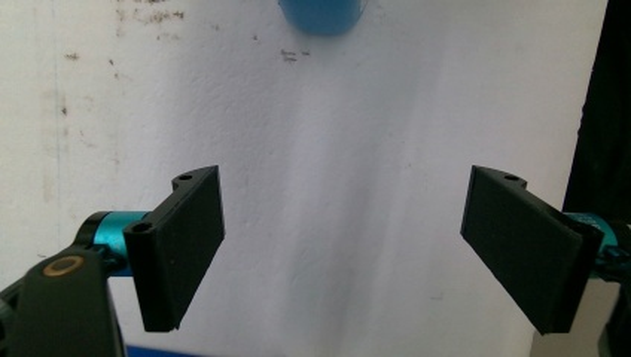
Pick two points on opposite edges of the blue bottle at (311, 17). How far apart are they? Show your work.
True size ≈ 3.7 cm
Opposite edges: (286, 17), (357, 17)
Size in pixels = 357 - 286 = 71 px
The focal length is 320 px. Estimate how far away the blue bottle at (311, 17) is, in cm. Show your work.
Distance = focal length · true size / size in pixels = 320 · 3.7 / 71 = 16.7 cm
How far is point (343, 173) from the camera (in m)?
0.184
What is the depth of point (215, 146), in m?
0.187
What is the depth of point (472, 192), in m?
0.103
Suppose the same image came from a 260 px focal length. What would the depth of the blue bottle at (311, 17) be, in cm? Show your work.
Distance = focal length · true size / size in pixels = 260 · 3.7 / 71 = 13.5 cm
